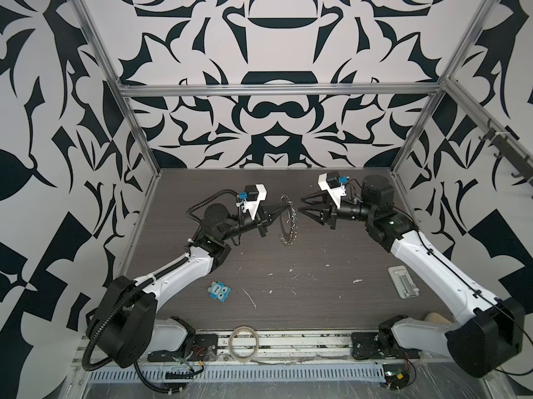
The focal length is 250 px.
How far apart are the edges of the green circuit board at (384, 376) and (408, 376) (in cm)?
6.8
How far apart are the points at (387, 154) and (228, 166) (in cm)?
77.8
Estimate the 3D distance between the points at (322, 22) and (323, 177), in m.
0.53
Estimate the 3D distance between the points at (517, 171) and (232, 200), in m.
0.72
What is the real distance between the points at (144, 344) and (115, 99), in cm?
87.2
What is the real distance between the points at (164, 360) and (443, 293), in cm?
73.8
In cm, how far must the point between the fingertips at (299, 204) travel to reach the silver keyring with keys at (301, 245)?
33.4
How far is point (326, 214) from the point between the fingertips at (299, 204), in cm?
8.7
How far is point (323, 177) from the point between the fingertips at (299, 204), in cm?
11.6
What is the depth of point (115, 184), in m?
0.95
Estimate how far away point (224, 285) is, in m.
0.86
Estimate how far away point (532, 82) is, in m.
0.64
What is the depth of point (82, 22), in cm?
75.4
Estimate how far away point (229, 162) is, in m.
1.24
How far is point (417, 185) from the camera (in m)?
1.11
